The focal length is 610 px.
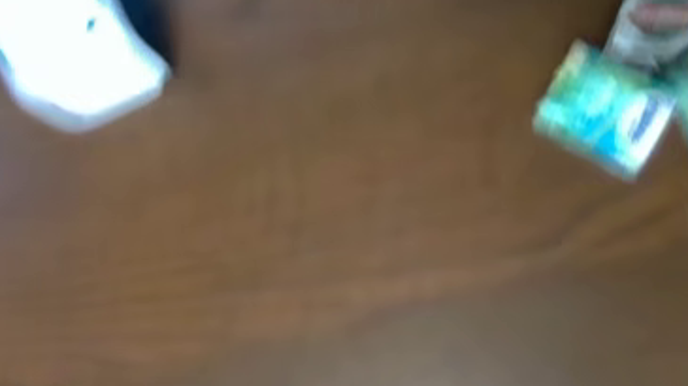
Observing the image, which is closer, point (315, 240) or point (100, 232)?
point (315, 240)

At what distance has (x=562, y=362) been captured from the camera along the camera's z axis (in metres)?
0.37

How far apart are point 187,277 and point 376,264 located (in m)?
0.14

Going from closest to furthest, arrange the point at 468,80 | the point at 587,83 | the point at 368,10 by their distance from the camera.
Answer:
1. the point at 587,83
2. the point at 468,80
3. the point at 368,10

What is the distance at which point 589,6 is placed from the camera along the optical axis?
0.41 metres

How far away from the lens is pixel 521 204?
1.308ft

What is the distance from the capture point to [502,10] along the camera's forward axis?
1.402ft

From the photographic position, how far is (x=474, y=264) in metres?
0.40

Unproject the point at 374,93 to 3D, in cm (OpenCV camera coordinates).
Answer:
(2.4, -7.2, 44.6)

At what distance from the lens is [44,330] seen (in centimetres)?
49.3

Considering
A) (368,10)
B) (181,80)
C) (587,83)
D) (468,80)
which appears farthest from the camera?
(181,80)

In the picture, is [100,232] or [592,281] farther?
[100,232]

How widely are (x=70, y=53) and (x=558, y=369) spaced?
0.38 meters

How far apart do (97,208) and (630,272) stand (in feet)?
1.29

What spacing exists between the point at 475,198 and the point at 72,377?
325mm

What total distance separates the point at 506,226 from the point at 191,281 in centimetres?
23.1

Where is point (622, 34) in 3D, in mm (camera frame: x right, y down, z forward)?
(180, -103, 376)

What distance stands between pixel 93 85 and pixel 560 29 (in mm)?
319

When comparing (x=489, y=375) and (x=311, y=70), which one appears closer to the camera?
(x=489, y=375)

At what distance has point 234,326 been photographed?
0.45 metres

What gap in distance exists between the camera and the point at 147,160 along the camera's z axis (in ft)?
1.61

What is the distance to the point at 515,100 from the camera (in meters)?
0.41

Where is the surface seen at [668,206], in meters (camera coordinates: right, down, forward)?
(0.210, 0.008, 0.369)
